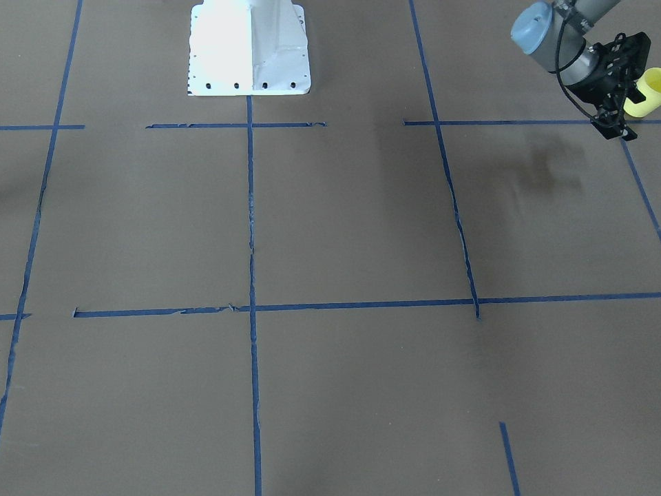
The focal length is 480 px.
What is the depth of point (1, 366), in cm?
78.0
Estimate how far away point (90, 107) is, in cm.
99.6
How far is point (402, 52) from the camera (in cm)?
110.0
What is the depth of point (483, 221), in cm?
92.7
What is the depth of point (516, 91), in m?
1.066
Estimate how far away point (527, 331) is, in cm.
84.0
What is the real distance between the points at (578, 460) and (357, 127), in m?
0.718
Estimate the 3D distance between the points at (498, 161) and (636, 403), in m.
0.501
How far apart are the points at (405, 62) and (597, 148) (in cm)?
44.9
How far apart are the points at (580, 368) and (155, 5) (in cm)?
116.7
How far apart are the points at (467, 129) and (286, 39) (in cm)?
44.1
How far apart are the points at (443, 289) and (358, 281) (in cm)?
15.5
